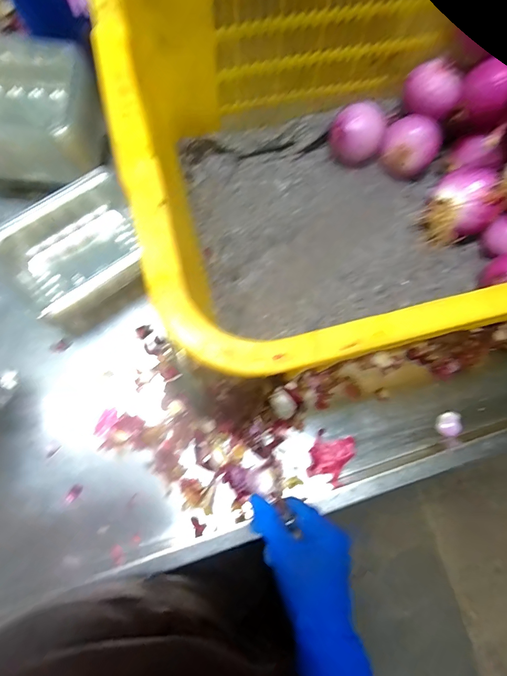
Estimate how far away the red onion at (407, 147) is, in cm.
56.4
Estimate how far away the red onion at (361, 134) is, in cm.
56.5
